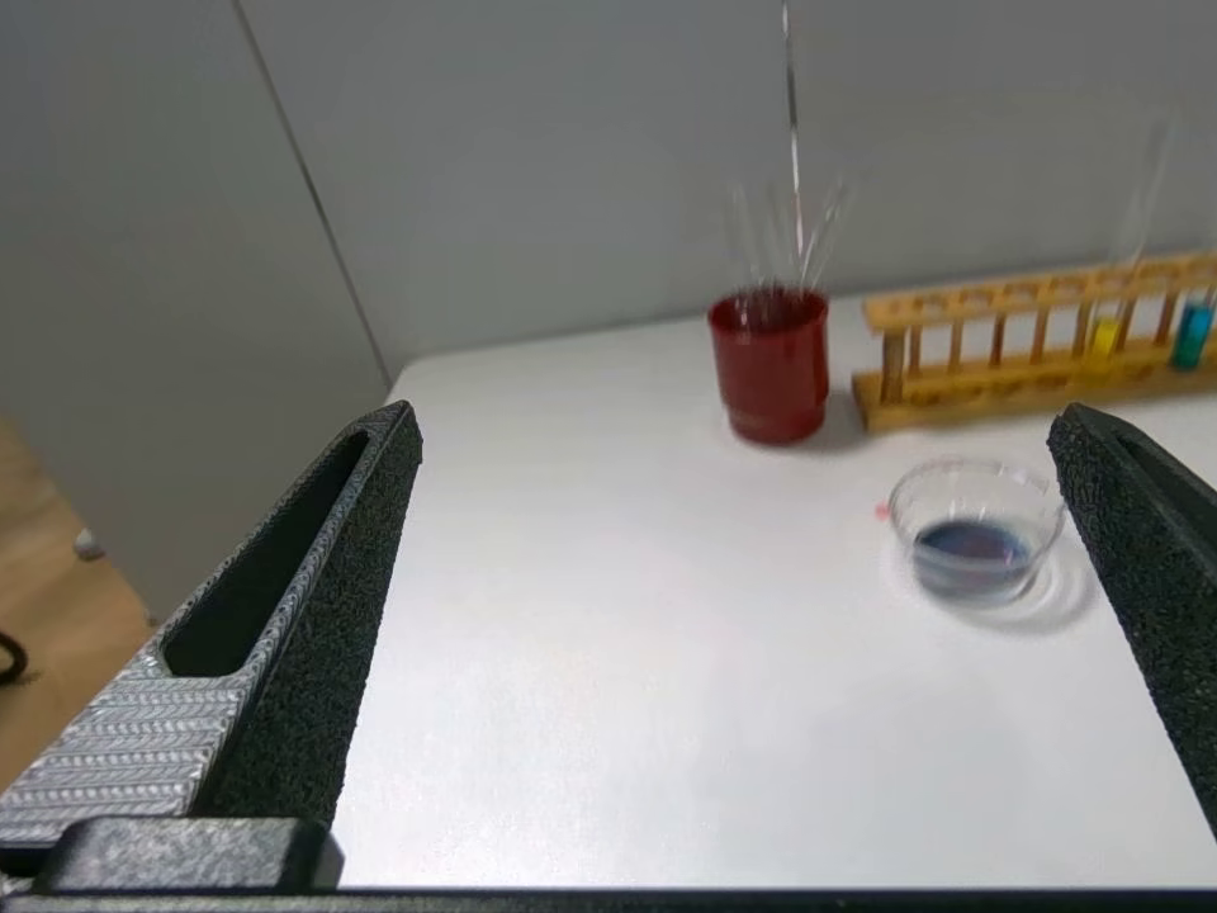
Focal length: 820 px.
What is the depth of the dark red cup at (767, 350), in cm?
57.7
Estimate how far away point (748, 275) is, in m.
0.742
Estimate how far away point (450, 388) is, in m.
0.715
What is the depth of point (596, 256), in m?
0.732
